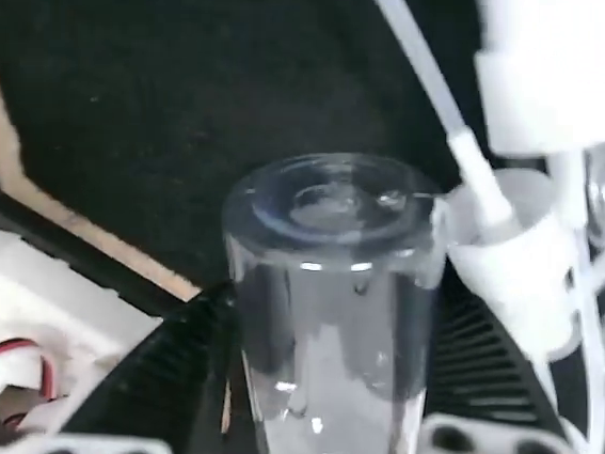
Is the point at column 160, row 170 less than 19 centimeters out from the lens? Yes.
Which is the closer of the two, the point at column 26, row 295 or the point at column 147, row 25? The point at column 147, row 25 is the nearer one.
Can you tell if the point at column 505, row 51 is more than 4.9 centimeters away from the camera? Yes.
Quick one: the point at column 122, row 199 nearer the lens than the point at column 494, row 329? No.
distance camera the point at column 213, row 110 About 10.9 centimeters.
